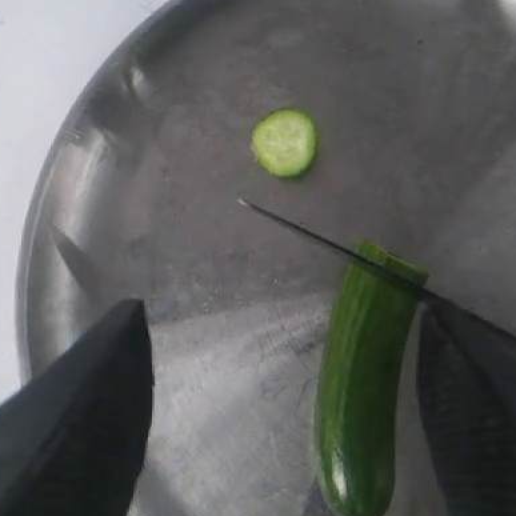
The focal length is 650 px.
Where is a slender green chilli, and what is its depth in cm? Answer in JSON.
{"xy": [362, 404], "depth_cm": 19.6}
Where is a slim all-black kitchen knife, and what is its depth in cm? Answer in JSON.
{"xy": [306, 232], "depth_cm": 23.2}
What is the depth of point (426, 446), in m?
0.217
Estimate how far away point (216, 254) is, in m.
0.230
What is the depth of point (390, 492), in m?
0.198
